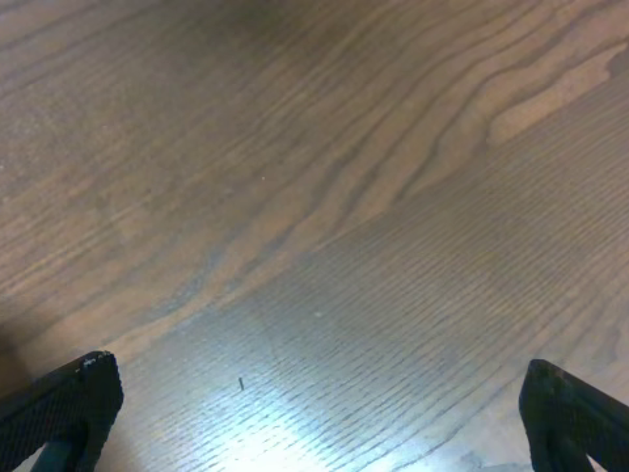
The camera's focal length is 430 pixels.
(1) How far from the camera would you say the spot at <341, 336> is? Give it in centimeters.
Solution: 29.6
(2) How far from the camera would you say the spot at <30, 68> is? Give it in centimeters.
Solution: 27.9
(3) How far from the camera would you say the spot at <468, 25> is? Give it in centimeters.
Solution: 29.4
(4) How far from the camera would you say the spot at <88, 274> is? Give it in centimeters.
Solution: 28.6
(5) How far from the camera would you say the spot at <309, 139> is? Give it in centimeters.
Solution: 29.1
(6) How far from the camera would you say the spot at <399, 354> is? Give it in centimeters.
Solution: 29.9
